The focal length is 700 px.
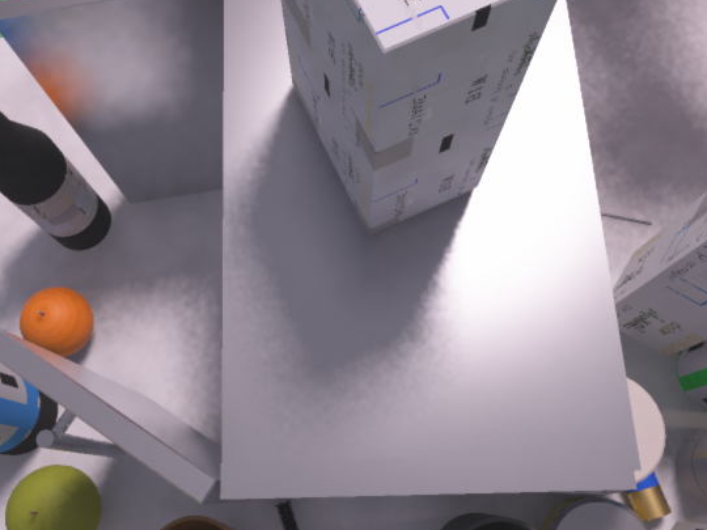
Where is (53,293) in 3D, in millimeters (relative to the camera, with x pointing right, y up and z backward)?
(-266, -25, -599)

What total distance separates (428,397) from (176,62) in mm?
296

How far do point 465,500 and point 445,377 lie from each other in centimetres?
29.9

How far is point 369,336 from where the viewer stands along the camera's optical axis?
352 millimetres

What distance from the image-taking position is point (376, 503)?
60.0cm

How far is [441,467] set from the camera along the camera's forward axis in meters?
0.332

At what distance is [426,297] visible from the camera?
0.358 m

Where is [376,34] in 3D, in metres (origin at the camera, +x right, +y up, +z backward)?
(0.007, 0.071, -0.218)

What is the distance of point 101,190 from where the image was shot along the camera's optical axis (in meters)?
0.689

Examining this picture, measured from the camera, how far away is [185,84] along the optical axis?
1.672 feet

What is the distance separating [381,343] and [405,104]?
0.138m

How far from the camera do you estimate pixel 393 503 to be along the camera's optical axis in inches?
23.63

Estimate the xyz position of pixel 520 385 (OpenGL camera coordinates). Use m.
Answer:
(0.080, -0.058, -0.345)

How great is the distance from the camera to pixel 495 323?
0.355 meters

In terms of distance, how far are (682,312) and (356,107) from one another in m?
0.384

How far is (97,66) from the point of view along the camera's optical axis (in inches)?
18.52
